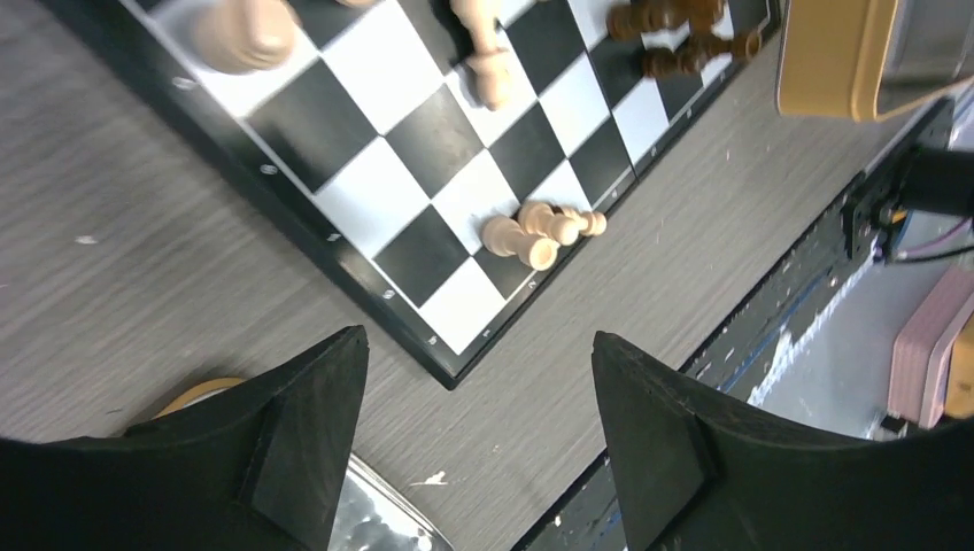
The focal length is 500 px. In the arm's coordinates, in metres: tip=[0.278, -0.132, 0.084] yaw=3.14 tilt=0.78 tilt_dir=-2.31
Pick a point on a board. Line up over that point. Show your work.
Board: pixel (356, 131)
Going straight down, the gripper lands at: (398, 284)
Error right in the image ≈ -0.012 m
Error up in the image ≈ 0.058 m
Image right, in the arm's axes = (cos(yaw), sin(yaw)) = (cos(3.14), sin(3.14)) = (-1.000, 0.002)
Image up, in the arm's axes = (-sin(yaw), cos(yaw)) = (-0.002, -1.000)
Move = error right × image right + error up × image up = -0.012 × (-1.000, 0.002) + 0.058 × (-0.002, -1.000) = (0.012, -0.058) m
Goal = tip + move = (0.278, -0.132) + (0.012, -0.058) = (0.290, -0.190) m
Length of the move = √(0.012² + (-0.058)²) = 0.059 m
Lined up before the move (within 0.02 m)? 0.059 ≥ 0.02, so no
